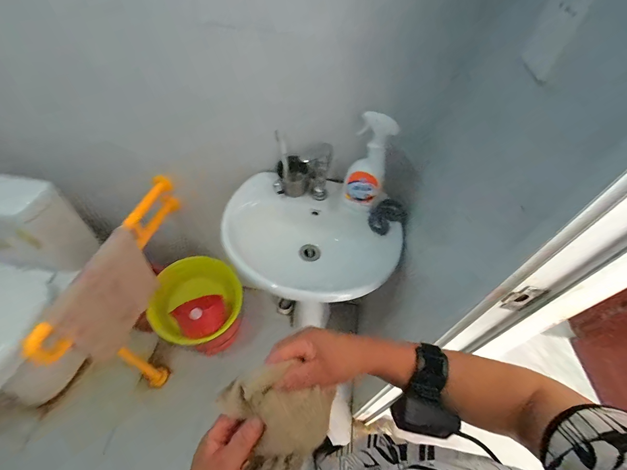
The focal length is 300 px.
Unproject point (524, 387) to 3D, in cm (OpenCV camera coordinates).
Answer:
(23.3, 16.9, 32.9)

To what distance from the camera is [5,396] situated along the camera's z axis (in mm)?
1125

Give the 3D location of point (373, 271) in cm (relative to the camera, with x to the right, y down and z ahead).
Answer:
(16.2, 10.1, 81.2)

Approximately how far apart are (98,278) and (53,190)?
1.075ft

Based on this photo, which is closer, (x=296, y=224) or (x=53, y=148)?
(x=296, y=224)

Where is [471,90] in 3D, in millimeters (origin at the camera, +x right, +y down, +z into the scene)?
(260, -238, 490)

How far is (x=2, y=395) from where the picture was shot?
3.667ft

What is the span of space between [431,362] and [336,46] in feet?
2.020

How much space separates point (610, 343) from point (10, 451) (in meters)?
1.828

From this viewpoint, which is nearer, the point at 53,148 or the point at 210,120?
the point at 210,120

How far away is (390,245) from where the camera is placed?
2.596ft

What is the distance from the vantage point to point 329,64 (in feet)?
2.129

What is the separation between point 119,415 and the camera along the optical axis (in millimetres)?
1073

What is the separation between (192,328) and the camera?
3.521 feet

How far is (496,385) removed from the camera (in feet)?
1.080

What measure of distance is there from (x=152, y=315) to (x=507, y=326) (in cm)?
102.6

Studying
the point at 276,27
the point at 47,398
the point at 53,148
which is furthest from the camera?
the point at 47,398

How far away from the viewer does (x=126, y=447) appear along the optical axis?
104.8 centimetres

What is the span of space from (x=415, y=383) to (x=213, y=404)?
1.165 meters

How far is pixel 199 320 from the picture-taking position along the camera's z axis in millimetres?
1080

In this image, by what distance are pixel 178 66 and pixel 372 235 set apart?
0.664 m

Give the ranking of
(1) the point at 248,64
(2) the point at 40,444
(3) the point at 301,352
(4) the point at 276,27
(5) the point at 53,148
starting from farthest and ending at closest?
(5) the point at 53,148, (2) the point at 40,444, (1) the point at 248,64, (4) the point at 276,27, (3) the point at 301,352

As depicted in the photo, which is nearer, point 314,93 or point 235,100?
point 314,93
